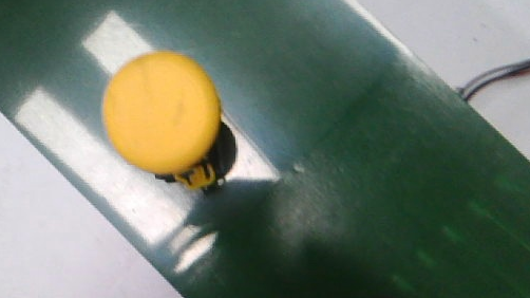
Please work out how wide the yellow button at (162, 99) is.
3.3 cm
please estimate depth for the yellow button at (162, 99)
14.9 cm
